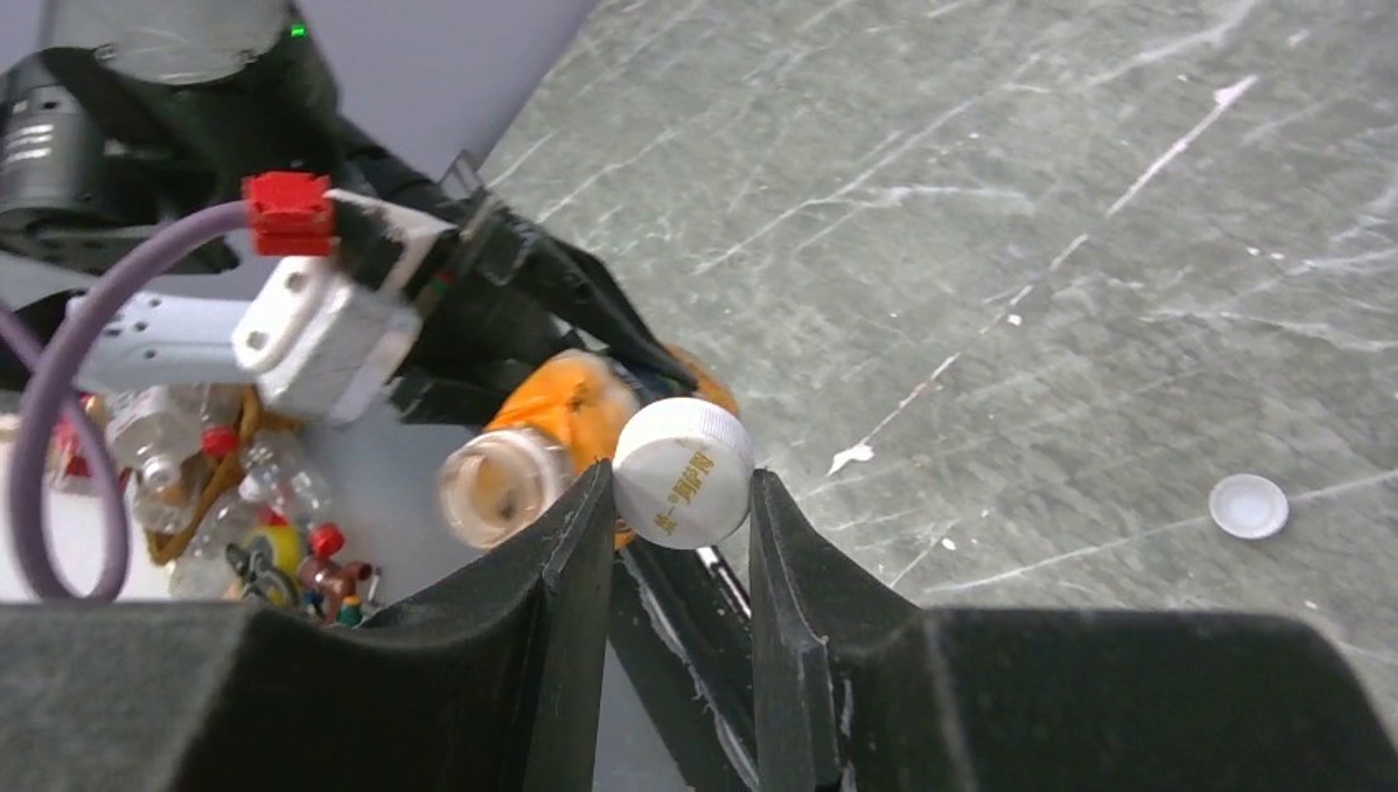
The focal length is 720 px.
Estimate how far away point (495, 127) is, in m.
0.76
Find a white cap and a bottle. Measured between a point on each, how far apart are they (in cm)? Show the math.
White cap: at (681, 462), depth ≈ 14.1 cm
Bottle: at (284, 482), depth ≈ 80.8 cm
Gap across the image ≈ 48.8 cm
Depth gap = 80.8 − 14.1 = 66.7 cm
Straight-line distance = √(gap across the image² + depth gap²) = √(48.8² + 66.7²) = 82.6 cm
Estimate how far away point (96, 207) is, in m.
0.25
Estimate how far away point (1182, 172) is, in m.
0.40
